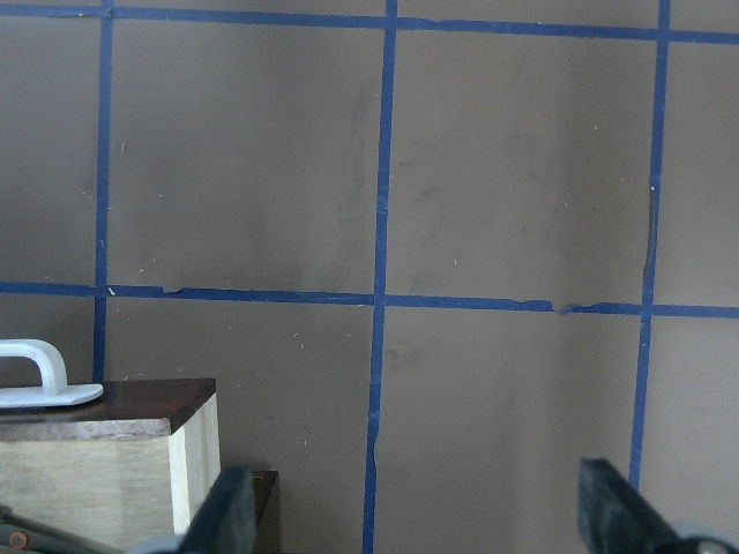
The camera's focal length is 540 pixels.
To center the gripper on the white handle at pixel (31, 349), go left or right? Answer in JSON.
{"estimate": "left"}
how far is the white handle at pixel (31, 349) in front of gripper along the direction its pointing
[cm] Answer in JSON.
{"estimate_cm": 18.8}
